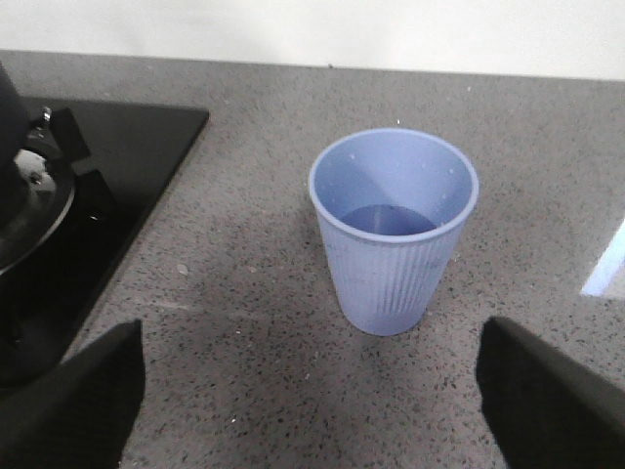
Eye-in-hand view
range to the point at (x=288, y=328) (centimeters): 30
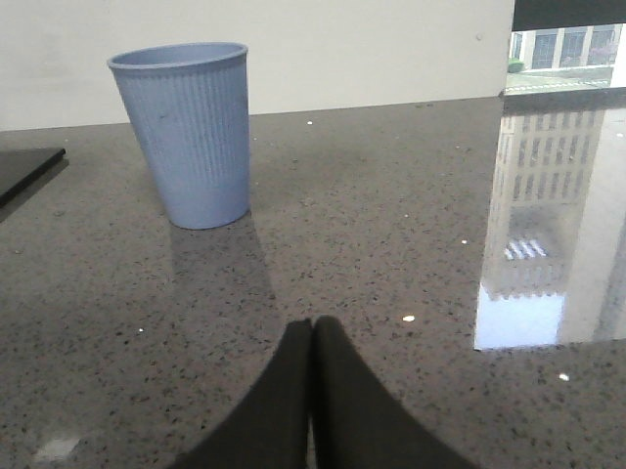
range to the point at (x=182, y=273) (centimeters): 27
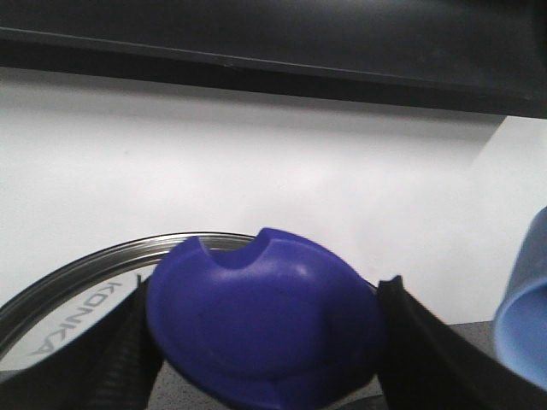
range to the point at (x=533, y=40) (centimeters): 35
